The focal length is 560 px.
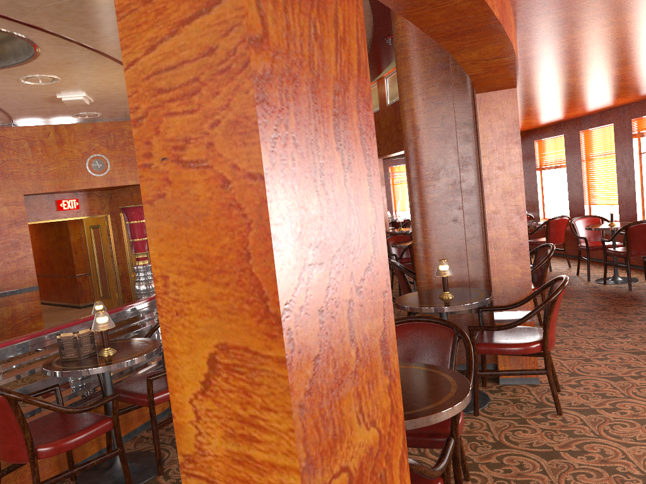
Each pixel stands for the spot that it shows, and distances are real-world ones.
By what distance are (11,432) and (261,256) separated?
94.3 inches

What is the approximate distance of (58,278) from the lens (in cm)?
1294

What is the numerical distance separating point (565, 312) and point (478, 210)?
2.31 metres

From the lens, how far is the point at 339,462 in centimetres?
89

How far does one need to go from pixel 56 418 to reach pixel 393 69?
729cm

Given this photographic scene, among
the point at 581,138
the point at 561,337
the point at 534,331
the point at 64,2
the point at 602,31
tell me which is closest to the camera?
the point at 602,31

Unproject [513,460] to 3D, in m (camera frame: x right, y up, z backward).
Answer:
(1.00, -1.10, -2.92)

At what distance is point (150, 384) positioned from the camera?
10.3 feet

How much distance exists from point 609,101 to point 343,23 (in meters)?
7.00

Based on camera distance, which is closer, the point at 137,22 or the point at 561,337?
the point at 137,22

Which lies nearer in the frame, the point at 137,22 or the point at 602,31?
the point at 137,22

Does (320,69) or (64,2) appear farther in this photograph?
(64,2)

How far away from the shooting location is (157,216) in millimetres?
903

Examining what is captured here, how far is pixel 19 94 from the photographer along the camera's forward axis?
718cm

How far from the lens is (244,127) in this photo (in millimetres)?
774

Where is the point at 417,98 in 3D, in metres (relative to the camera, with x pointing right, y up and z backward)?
(0.72, 1.15, -4.25)

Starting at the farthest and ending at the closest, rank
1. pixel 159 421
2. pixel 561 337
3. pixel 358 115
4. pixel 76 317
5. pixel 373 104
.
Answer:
pixel 76 317, pixel 373 104, pixel 561 337, pixel 159 421, pixel 358 115

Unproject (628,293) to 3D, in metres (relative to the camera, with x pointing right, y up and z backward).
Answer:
(3.48, -0.50, -6.37)

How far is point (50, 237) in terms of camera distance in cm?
1292

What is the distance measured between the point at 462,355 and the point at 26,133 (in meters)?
8.11

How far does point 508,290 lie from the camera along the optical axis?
154 inches

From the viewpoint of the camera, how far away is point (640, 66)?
15.1ft

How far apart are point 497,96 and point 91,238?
950 centimetres
